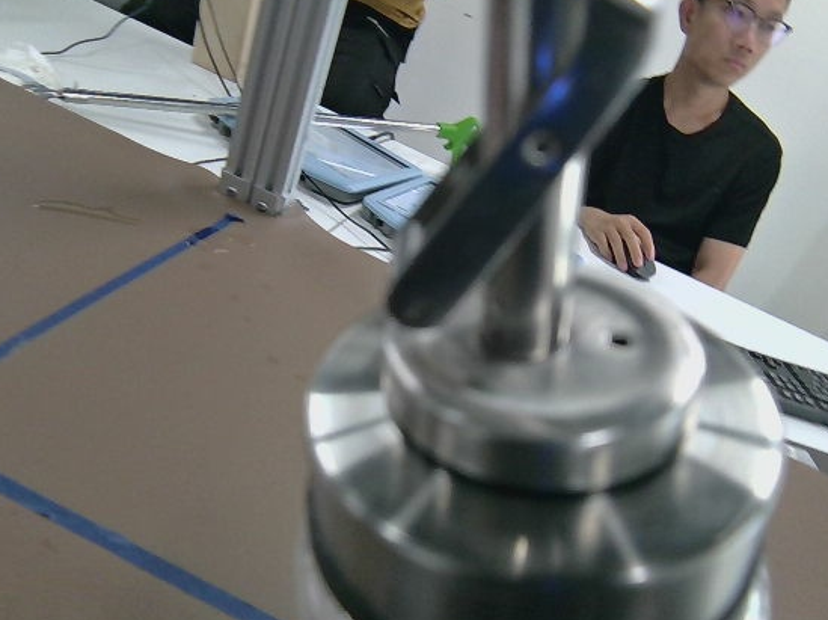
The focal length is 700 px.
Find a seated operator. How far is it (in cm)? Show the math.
Position in the image: (700, 175)
Opposite edges: (628, 109), (777, 137)
Apparent size = √((777 − 628)² + (137 − 109)²) = 152 px
True size ≈ 30.4 cm
Depth = focal length × true size / apparent size = 700 × 30.4 / 152 = 140.0 cm
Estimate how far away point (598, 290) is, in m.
0.15
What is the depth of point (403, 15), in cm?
161.5
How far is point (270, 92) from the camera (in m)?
0.61
